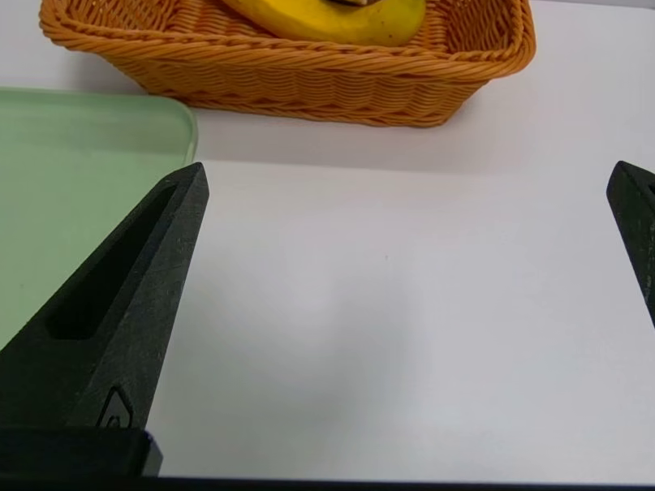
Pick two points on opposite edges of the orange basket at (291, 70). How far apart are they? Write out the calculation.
Real size ≈ 29.0 cm
Edge pixels: (39, 17), (532, 17)
Apparent size = 532 - 39 = 493 px
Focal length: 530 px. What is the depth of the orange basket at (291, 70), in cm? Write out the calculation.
Depth = focal length × real size / apparent size = 530 × 29.0 / 493 = 31.2 cm
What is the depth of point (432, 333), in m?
0.30
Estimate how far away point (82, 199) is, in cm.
32.9
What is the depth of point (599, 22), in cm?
47.8
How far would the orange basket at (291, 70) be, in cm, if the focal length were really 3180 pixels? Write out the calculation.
Depth = focal length × real size / apparent size = 3180 × 29.0 / 493 = 187.1 cm
